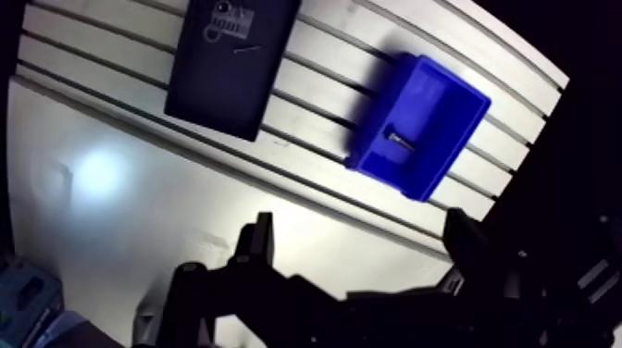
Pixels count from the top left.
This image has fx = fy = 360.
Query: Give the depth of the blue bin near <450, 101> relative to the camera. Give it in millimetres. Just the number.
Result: 421
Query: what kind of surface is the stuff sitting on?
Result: It's a pale, metallic-looking surface with long parallel grooves across the upper part.
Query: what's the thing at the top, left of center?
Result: It's a black rectangular tray with a few small parts in it.
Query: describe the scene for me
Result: A gripper's dark jaws reach in from the bottom over a pale, slotted work surface. Two open containers sit on the slotted part, a black one with a few small parts in it and a blue one holding a small metal piece. A bright glare spot shows on the smooth area at left, and the surroundings are dark.
